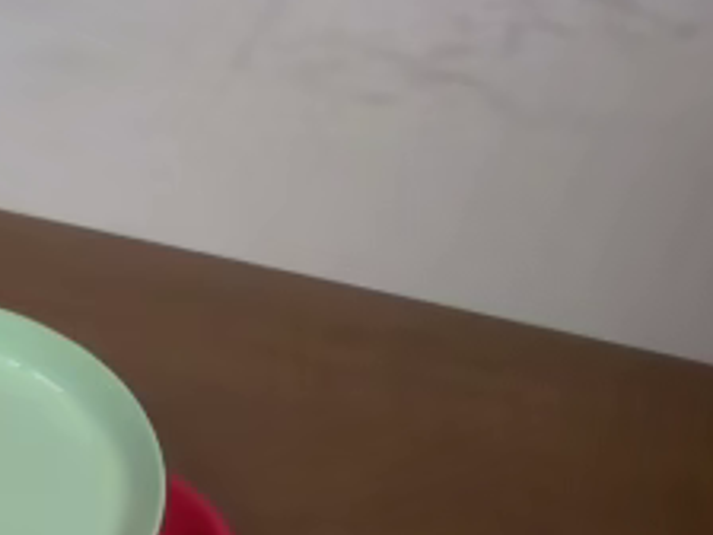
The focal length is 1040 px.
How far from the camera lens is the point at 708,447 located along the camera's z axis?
57.9 cm

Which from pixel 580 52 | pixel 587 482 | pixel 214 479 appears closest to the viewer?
pixel 214 479

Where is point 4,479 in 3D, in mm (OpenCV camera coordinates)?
(-126, 76, 353)

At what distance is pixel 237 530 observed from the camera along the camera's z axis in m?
0.39

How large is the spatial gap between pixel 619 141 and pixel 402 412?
0.21 meters

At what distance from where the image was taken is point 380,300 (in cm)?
63.4

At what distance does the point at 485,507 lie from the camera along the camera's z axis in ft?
1.52

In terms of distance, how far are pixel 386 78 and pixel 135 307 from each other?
0.622 feet

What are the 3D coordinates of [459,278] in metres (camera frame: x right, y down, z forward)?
(0.059, 0.008, 0.650)

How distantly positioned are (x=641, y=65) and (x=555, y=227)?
0.325 ft

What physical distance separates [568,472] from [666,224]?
19.9 cm

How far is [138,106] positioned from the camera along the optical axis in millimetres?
587

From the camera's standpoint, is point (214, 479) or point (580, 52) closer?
point (214, 479)

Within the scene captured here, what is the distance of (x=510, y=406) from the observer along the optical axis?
556 mm

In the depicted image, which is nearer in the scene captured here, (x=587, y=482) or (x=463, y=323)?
(x=587, y=482)

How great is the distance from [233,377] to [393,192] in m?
0.17

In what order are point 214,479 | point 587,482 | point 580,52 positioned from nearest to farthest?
point 214,479, point 587,482, point 580,52

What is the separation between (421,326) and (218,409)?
181 millimetres

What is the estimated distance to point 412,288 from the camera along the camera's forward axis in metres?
0.65

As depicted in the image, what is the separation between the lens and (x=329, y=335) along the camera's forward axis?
57.0cm

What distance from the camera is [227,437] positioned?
17.74 inches

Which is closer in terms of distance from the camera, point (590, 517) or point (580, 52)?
point (590, 517)

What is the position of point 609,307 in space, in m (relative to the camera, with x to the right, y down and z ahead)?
(0.148, 0.026, 0.667)
